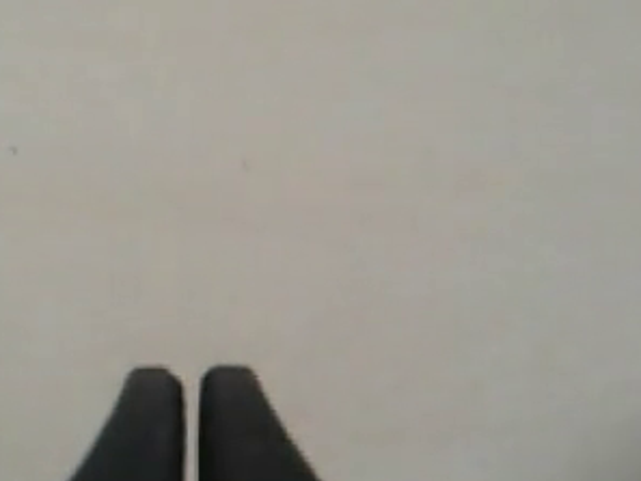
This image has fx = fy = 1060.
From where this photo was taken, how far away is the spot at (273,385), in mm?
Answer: 445
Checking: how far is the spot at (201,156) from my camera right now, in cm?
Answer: 46.6
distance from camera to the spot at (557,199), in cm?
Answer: 49.8
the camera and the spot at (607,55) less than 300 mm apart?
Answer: nope
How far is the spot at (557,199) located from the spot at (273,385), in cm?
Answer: 15.8
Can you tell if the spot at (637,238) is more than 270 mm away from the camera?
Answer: yep
